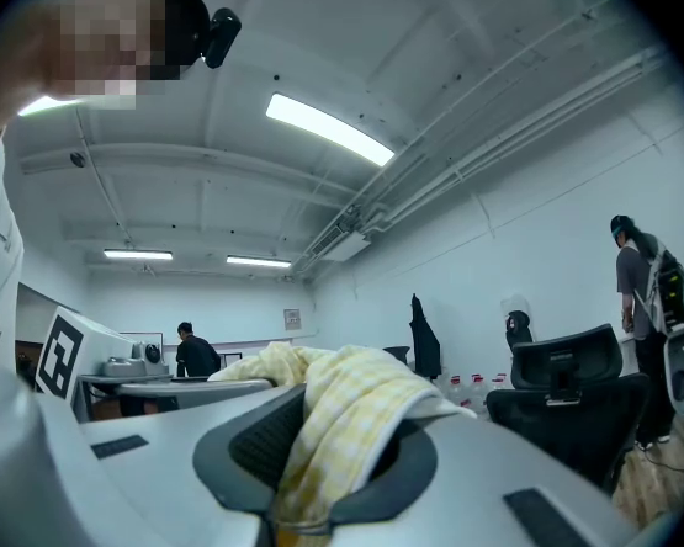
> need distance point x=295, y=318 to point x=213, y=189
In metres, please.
3.35 m
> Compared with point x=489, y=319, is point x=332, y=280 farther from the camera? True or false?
True
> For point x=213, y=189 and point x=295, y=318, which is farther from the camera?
Point x=295, y=318
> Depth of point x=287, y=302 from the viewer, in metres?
4.49 m
